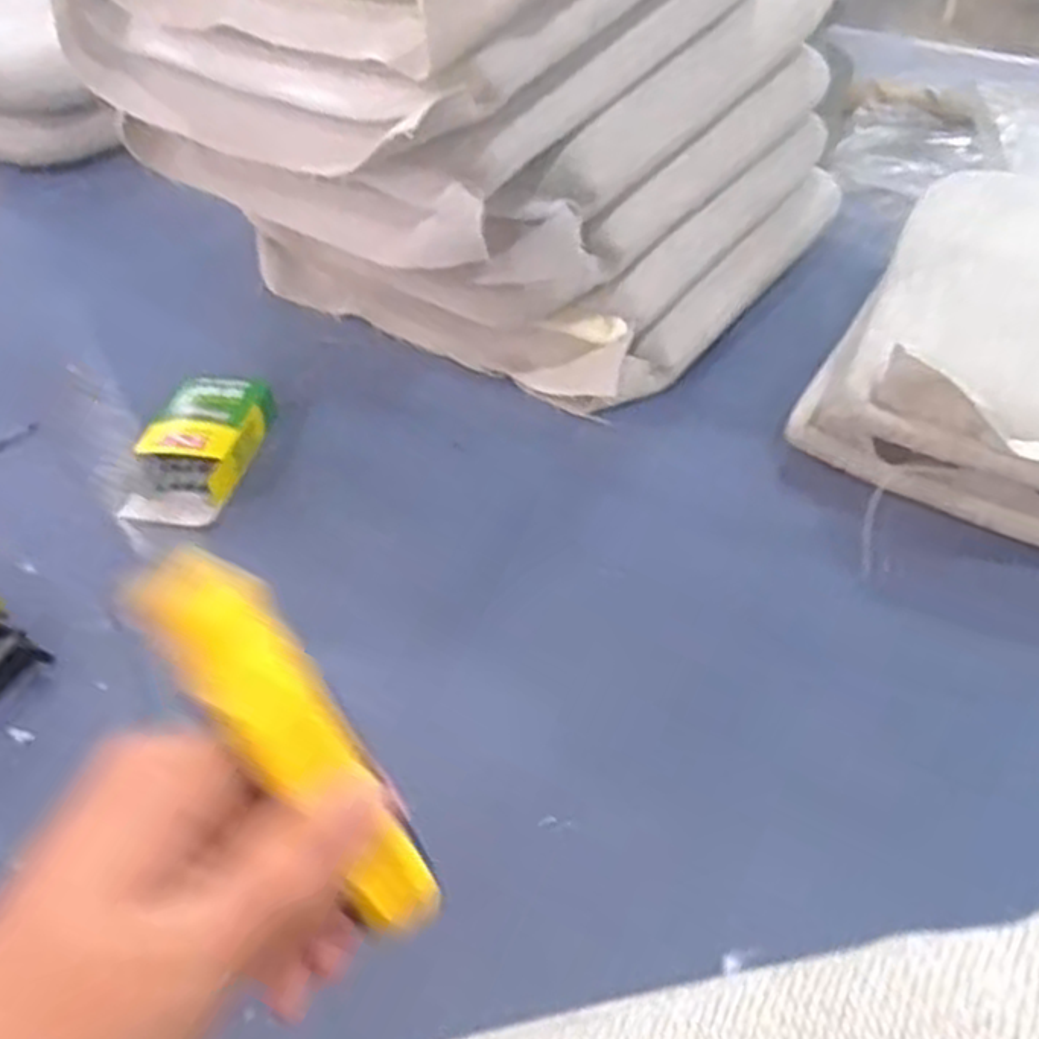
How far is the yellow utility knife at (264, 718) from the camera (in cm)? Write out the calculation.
Opposite edges: (170, 553), (418, 928)
Real size parallel to the image plane ≈ 11.6 cm
Apparent size = √((418 - 170)² + (928 - 553)²) = 450 px
Focal length ≈ 1070 px
Distance = focal length × real size / apparent size = 1070 × 11.6 / 450 = 27.6 cm
